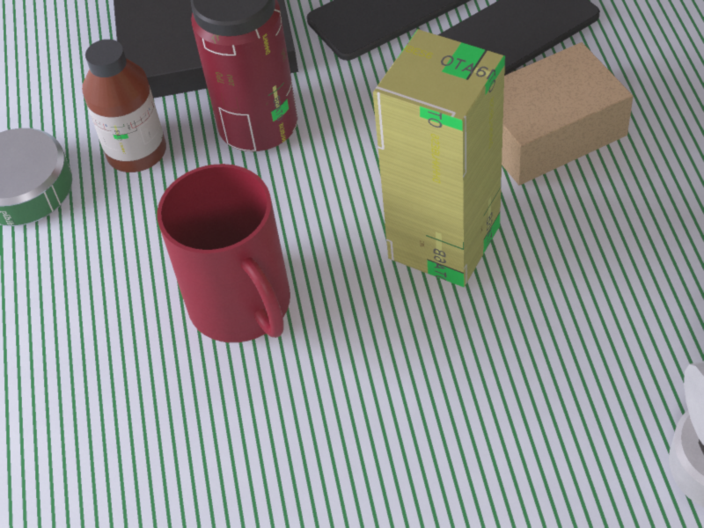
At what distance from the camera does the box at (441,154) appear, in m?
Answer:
0.825
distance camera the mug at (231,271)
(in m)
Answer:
0.853
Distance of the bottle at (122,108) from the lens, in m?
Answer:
0.975
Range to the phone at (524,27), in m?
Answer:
1.091
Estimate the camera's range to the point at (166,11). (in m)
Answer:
1.112
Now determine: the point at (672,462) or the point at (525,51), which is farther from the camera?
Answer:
point at (525,51)
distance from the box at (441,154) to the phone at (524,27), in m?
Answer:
0.314
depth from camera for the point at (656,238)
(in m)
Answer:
0.951
